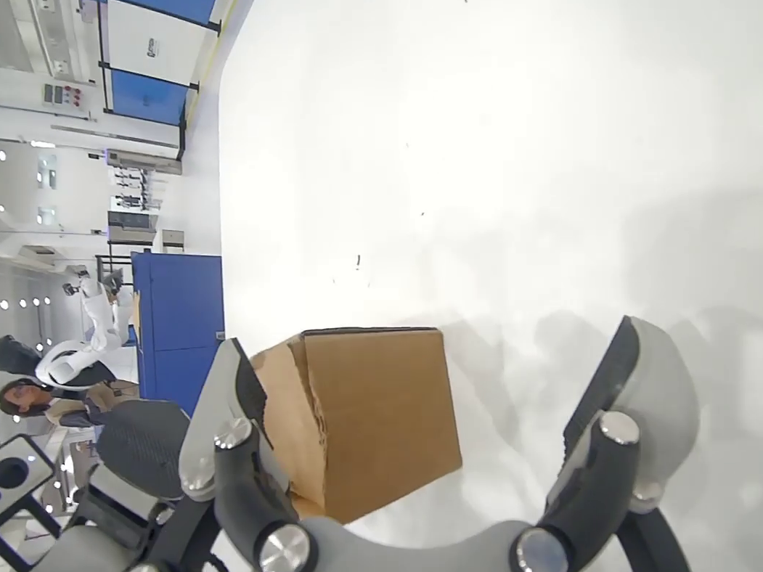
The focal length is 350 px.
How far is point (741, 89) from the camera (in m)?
0.10
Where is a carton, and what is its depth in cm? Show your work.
Position in the image: (375, 414)
Opposite edges: (345, 328), (372, 511)
Size in the image = √((372 - 345)² + (511 - 328)²) = 185 px
Actual size ≈ 8.0 cm
Distance = focal length · actual size / size in the image = 350 · 8.0 / 185 = 15.1 cm
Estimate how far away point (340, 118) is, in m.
0.28
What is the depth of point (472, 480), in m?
0.18
